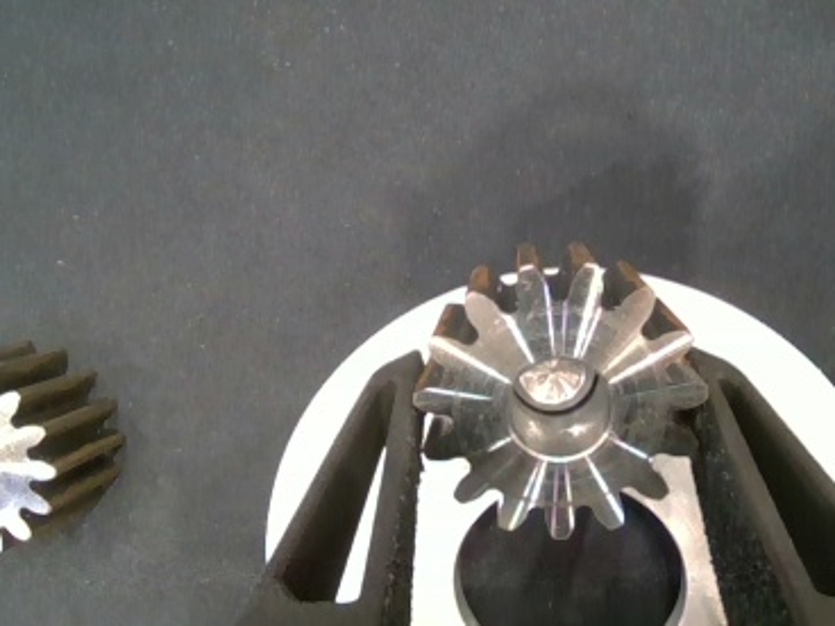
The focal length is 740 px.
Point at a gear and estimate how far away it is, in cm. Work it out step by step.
Pixel: (554, 393)
Edges: (431, 340), (684, 446)
Size in the image = √((684 − 431)² + (446 − 340)²) = 274 px
Actual size ≈ 4.1 cm
Depth = focal length × actual size ÷ size in the image = 740 × 4.1 ÷ 274 = 11.1 cm
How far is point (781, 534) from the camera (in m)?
0.085
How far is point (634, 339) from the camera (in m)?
0.105
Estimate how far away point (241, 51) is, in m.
0.151
